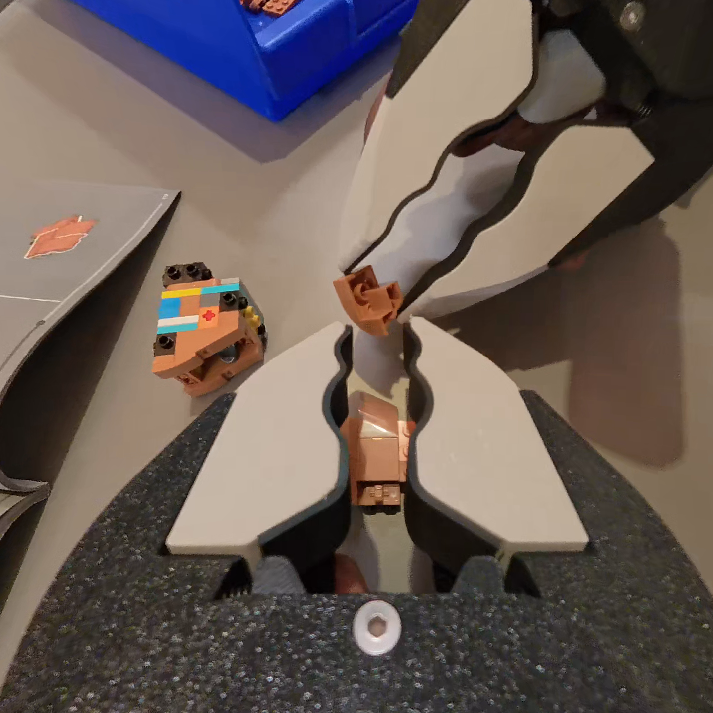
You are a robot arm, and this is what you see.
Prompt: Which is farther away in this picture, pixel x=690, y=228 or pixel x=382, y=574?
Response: pixel x=690, y=228

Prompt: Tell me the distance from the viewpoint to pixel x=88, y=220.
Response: 223 mm

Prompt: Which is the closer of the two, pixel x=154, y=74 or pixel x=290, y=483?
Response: pixel x=290, y=483

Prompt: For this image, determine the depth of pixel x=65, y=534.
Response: 168 mm

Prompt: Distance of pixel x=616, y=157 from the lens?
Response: 113 mm

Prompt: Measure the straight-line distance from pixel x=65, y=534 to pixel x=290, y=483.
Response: 147 mm

